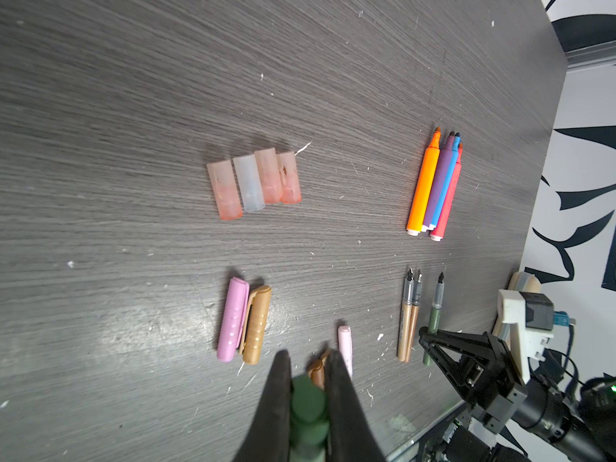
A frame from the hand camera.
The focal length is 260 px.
From the viewpoint of this photo, the green cap at 307,403 is 73 mm away.
Straight-line distance, the pink cap at 231,320 to the tan cap at 255,323: 21 mm.
A string stretched from the green cap at 307,403 to the surface at 51,293 would measure 151 mm.
The estimated depth of the surface at 173,75 from the camera is 148 mm.
Between the surface at 173,75 and the surface at 131,51, the distance is 21 mm.
In terms of distance to the camera, between the surface at 51,293 and the tan cap at 255,323 the larger belongs to the tan cap at 255,323.
Measured from the camera, the pink cap at 231,320 is 191 mm away.
As far as I can tell, the surface at 131,51 is 136 mm from the camera.
